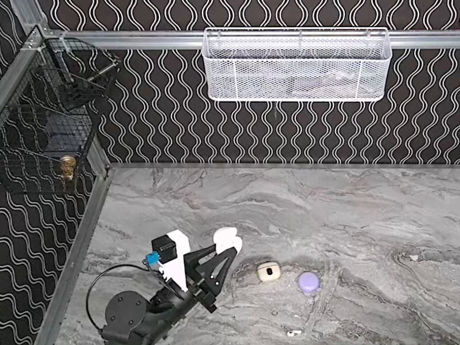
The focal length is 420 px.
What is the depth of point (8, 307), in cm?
86.4
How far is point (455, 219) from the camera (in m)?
1.12
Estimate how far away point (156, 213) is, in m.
1.13
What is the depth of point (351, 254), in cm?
104.7
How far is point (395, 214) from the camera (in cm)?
112.5
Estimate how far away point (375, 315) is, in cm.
94.7
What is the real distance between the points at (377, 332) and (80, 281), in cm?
69.7
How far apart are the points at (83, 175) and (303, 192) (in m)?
0.62
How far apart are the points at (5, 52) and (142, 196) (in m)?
0.46
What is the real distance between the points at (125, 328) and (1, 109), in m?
0.50
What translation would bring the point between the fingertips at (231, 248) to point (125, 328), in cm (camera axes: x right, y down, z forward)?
-12.5, 9.4, -15.2
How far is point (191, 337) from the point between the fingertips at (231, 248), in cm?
30.3
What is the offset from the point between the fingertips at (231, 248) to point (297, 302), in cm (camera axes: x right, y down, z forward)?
12.2, 14.3, 24.3
